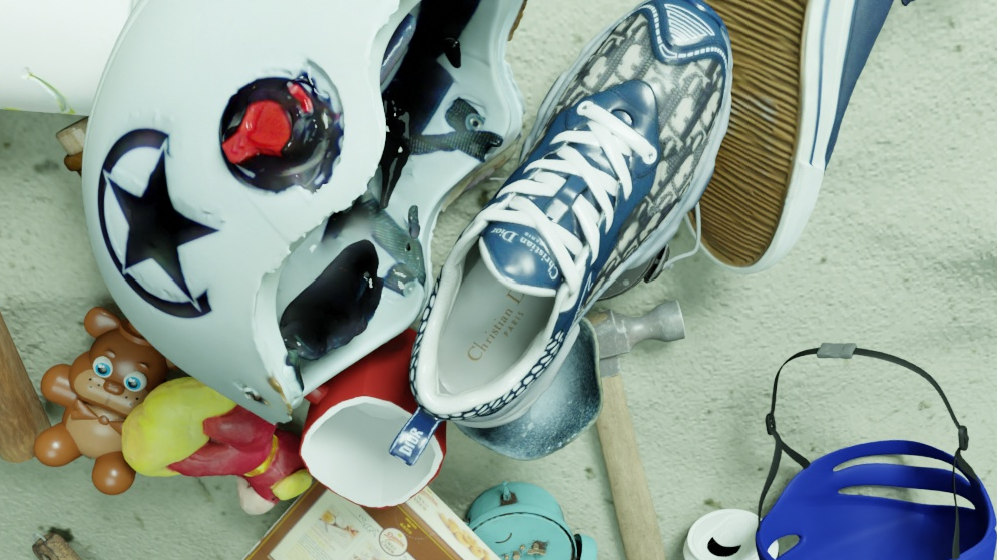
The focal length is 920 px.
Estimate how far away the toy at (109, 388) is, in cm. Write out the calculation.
Edge pixels: (103, 306), (53, 466)
Actual size: about 10.9 cm
Size in pixels = sqrt((103 - 53)^2 + (466 - 306)^2) = 168 px
Depth = focal length * actual size / size in pixels = 920 * 10.9 / 168 = 59.7 cm
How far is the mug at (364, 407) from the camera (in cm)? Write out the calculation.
Edge pixels: (402, 332), (401, 504)
Actual size: about 11.1 cm
Size in pixels = sqrt((402 - 401)^2 + (504 - 332)^2) = 172 px
Depth = focal length * actual size / size in pixels = 920 * 11.1 / 172 = 59.4 cm
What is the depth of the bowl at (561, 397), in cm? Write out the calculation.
Edge pixels: (468, 437), (594, 330)
Actual size: about 10.6 cm
Size in pixels = sqrt((594 - 468)^2 + (437 - 330)^2) = 165 px
Depth = focal length * actual size / size in pixels = 920 * 10.6 / 165 = 59.1 cm
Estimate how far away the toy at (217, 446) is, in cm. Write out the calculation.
Edge pixels: (135, 408), (295, 497)
Actual size: about 12.0 cm
Size in pixels = sqrt((295 - 135)^2 + (497 - 408)^2) = 183 px
Depth = focal length * actual size / size in pixels = 920 * 12.0 / 183 = 60.3 cm
